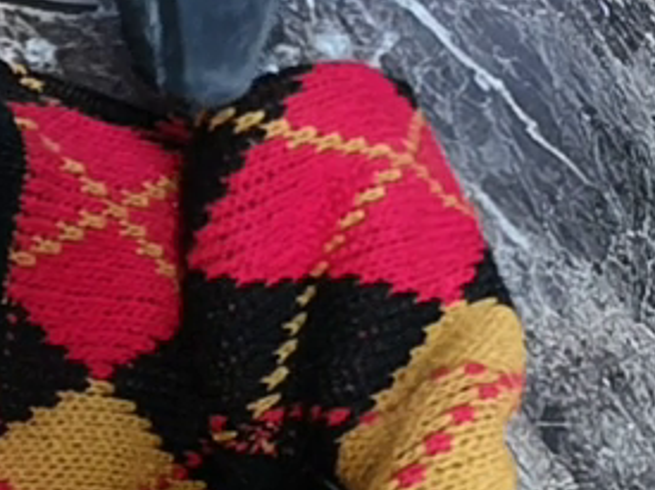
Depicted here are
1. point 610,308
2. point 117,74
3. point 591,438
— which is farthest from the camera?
point 610,308

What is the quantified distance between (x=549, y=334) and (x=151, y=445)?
0.314 feet

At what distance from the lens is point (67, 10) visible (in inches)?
4.85

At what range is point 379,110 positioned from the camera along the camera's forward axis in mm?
101

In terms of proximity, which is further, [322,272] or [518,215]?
[518,215]

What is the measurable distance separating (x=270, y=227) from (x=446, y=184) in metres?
0.024

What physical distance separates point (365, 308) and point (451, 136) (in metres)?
0.086

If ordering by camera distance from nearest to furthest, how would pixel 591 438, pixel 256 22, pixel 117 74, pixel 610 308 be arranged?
pixel 256 22, pixel 117 74, pixel 591 438, pixel 610 308

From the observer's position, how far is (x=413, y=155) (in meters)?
0.100

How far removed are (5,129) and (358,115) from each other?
4.3 cm

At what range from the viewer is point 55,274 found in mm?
93

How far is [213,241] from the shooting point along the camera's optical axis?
9.5cm

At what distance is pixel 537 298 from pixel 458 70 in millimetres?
54

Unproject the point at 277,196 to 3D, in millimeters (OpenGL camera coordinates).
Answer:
(-6, 6, -95)

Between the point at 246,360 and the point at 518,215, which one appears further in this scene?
the point at 518,215

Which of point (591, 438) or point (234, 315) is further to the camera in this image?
point (591, 438)

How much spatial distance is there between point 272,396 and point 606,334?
0.349ft

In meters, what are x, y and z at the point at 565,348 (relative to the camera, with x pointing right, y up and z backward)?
(0.049, -0.022, -0.164)

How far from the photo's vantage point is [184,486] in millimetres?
94

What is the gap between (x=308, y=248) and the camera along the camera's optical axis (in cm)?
9.4

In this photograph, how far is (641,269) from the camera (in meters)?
0.192

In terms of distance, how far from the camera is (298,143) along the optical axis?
95 mm

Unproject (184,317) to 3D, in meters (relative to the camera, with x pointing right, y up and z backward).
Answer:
(-0.017, -0.009, -0.097)
